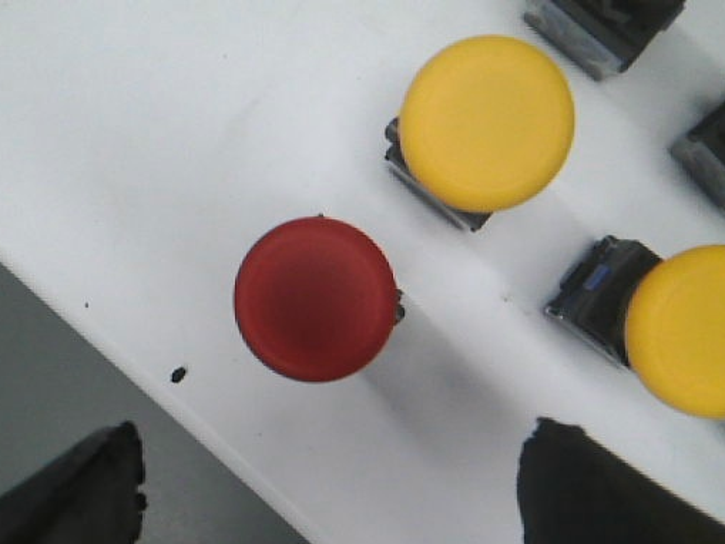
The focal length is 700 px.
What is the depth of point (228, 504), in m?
1.076
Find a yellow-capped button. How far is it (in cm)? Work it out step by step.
Location: (489, 114)
Edge pixels: (424, 186), (550, 60)
Size in the image = √((550 − 424)² + (186 − 60)²) = 178 px
Real size ≈ 3.8 cm
Depth = focal length × real size ÷ size in the image = 700 × 3.8 ÷ 178 = 14.9 cm
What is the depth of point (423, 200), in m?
0.231
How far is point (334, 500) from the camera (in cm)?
24.0
